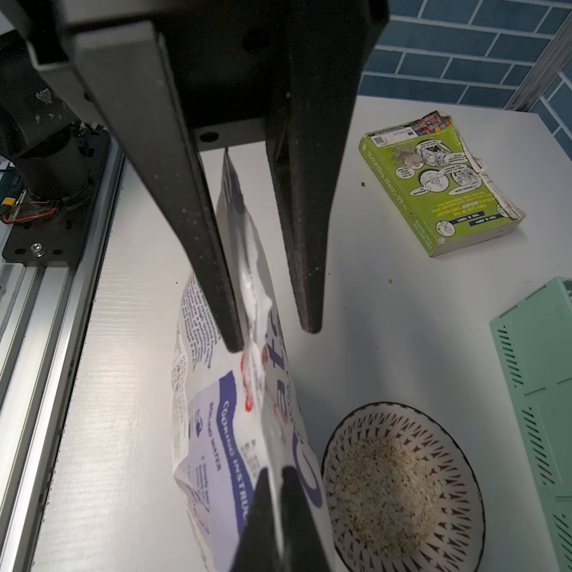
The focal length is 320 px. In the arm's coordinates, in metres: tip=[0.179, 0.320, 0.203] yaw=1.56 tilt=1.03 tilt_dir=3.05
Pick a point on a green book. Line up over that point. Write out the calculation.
Green book: pixel (458, 211)
Spot straight below the gripper: (272, 479)
Error right in the image ≈ 0.256 m
Error up in the image ≈ 0.296 m
Image right, in the arm's axes = (cos(yaw), sin(yaw)) = (cos(1.56), sin(1.56)) = (0.011, 1.000)
Image up, in the arm's axes = (-sin(yaw), cos(yaw)) = (-1.000, 0.011)
Move = error right · image right + error up · image up = 0.256 · (0.011, 1.000) + 0.296 · (-1.000, 0.011) = (-0.293, 0.259) m
Target = tip + move = (0.179, 0.320) + (-0.293, 0.259) = (-0.114, 0.579) m
Length of the move = √((-0.293)² + 0.259²) = 0.391 m
Lined up before the move (within 0.02 m)? 0.391 ≥ 0.02, so no
